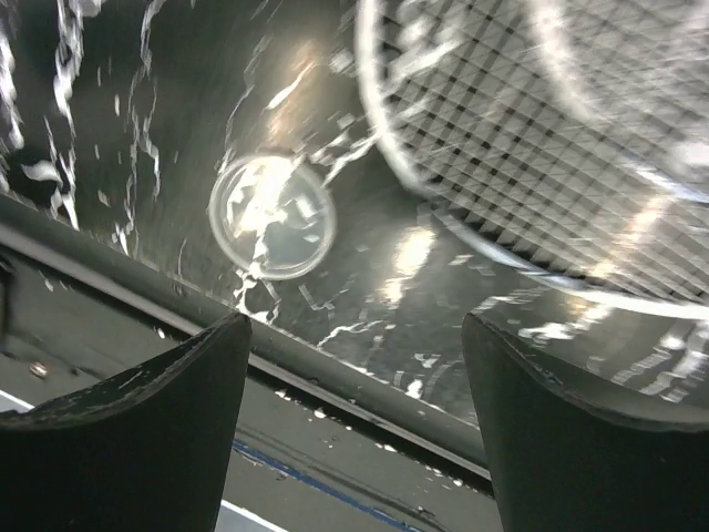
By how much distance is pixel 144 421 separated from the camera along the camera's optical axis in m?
0.077

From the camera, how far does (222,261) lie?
0.811 feet

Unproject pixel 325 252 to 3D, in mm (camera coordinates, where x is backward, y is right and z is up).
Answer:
(-232, -18, 10)

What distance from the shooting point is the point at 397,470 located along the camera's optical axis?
11.20 inches

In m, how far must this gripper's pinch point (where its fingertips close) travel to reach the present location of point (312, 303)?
0.100

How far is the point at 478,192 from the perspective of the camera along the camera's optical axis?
0.665 feet

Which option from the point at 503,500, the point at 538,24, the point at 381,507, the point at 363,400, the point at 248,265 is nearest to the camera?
the point at 503,500

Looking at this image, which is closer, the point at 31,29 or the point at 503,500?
the point at 503,500

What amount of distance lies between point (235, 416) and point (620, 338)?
0.193 meters

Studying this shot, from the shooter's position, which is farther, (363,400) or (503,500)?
(363,400)

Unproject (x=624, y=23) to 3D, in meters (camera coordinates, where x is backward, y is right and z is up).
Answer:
(-0.167, 0.103, 0.096)

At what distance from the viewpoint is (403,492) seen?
29.1cm

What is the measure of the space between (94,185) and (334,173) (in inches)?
5.53

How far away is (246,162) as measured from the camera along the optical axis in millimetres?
221

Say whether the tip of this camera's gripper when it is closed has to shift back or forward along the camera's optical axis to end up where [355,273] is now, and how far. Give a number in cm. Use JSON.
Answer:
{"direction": "forward", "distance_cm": 8.5}

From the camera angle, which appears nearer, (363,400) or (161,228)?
(161,228)

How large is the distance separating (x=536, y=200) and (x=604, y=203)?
1.15 inches

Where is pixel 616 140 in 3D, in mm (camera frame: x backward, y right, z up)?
(-183, 110, 56)

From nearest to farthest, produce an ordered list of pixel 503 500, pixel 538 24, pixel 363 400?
pixel 503 500 < pixel 538 24 < pixel 363 400

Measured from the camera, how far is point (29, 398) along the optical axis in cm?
32.1

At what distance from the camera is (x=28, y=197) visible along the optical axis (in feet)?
0.841

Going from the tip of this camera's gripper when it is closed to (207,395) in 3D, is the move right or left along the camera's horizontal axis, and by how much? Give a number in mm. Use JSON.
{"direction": "left", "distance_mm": 36}

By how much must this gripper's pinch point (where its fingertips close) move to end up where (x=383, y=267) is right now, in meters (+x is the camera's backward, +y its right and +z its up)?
(-0.080, 0.015, 0.021)

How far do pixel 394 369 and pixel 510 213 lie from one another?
0.111 meters

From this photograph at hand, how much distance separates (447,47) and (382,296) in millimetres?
124

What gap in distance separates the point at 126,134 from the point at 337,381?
0.184 metres

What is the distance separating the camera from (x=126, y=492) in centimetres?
7.1
